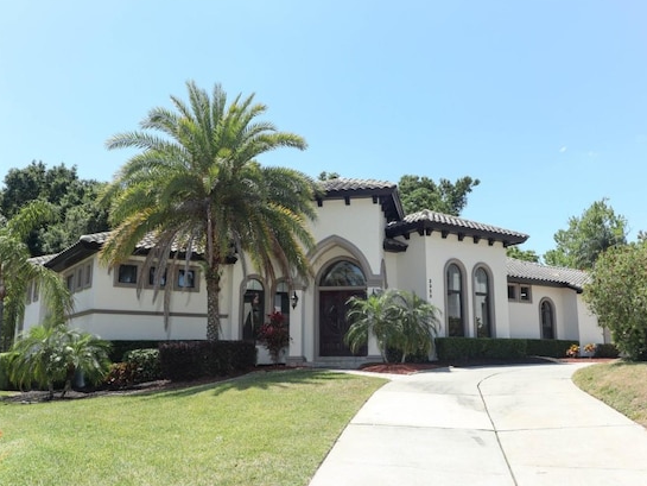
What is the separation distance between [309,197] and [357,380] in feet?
20.6

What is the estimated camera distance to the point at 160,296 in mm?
19490

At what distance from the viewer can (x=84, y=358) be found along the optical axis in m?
14.3

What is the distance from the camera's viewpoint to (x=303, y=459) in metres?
6.38

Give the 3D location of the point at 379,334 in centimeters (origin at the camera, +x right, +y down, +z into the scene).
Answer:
(168, 275, 1669)

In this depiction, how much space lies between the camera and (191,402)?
444 inches

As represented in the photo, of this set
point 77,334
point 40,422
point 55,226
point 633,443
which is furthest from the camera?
point 55,226

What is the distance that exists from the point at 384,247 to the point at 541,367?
259 inches

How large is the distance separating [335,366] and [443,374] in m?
3.97

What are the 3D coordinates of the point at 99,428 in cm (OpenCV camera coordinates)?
(-360, 297, 903)

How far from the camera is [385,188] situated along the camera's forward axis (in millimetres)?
18484

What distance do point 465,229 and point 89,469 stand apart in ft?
53.7

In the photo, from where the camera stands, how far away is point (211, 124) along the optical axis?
1625 cm

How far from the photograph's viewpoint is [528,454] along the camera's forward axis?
6.79 m

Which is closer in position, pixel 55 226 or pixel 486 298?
pixel 486 298

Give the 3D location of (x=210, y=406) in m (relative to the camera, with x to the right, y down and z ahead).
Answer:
(-2.10, 3.05, 10.42)

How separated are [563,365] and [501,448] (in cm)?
1268

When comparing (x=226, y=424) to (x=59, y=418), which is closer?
(x=226, y=424)

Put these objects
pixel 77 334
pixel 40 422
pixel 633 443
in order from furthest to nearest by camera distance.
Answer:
pixel 77 334 → pixel 40 422 → pixel 633 443

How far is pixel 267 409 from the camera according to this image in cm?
977

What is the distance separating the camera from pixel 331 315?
791 inches

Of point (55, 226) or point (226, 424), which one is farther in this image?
point (55, 226)

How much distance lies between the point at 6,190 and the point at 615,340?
48835 millimetres
